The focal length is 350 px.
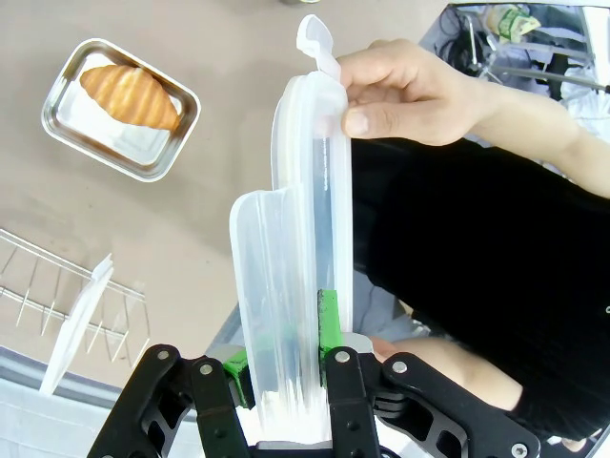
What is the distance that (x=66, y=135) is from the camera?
36.5 centimetres

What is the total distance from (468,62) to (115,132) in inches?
82.51

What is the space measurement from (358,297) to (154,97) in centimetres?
197.0

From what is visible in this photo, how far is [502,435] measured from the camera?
0.067 metres

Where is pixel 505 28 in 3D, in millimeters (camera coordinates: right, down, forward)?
(1204, -1250, 1565)

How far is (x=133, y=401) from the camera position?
82 mm

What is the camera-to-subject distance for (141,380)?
0.298 feet

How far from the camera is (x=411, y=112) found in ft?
0.652

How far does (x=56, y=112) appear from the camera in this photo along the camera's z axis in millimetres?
345

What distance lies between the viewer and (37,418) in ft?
3.576

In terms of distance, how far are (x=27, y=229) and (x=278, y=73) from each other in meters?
0.436

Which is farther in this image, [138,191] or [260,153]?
[260,153]

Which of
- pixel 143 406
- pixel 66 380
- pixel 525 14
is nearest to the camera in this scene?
pixel 143 406

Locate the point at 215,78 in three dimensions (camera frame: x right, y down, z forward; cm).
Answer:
(-12.5, -22.0, 44.1)

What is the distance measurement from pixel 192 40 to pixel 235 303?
1.442 feet

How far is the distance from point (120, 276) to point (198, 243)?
13.6cm

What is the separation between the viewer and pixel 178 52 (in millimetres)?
400

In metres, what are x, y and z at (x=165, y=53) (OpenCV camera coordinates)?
(-0.186, -0.242, 0.391)

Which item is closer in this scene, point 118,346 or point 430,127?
point 430,127

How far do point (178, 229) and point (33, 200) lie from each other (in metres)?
0.227

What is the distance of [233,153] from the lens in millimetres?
502

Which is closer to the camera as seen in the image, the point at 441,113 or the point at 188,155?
the point at 441,113

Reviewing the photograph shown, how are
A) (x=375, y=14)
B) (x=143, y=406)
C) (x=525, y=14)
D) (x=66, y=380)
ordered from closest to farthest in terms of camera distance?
(x=143, y=406) → (x=375, y=14) → (x=66, y=380) → (x=525, y=14)
